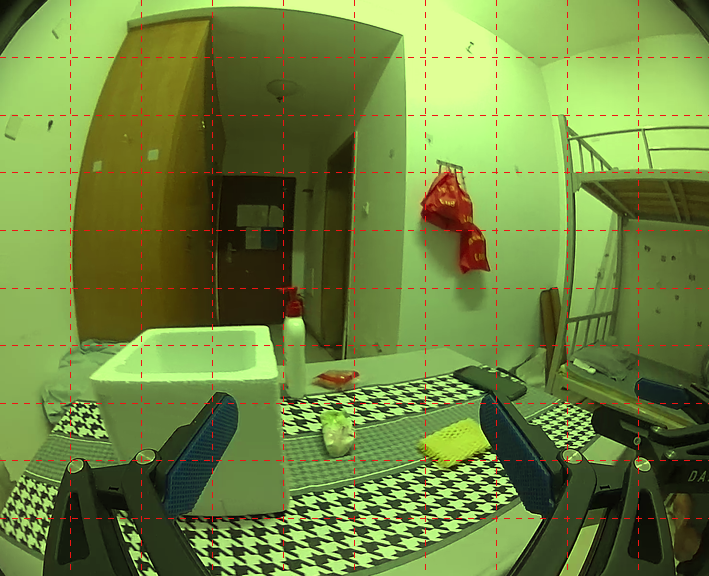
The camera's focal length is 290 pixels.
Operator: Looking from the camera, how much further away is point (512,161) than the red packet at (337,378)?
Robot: 1264 millimetres.
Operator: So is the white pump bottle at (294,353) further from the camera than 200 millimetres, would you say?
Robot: Yes.
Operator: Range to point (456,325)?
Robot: 1761 millimetres.
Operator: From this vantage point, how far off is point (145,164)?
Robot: 1130 millimetres.
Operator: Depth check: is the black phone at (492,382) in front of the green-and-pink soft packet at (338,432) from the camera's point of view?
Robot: No.
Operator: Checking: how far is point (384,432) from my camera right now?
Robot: 401 millimetres.
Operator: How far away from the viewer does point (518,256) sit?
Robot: 1912 millimetres.
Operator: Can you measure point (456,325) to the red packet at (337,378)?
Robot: 1388 millimetres.
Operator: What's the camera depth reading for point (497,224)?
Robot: 1799 millimetres.
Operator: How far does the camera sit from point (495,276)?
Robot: 1838 millimetres.
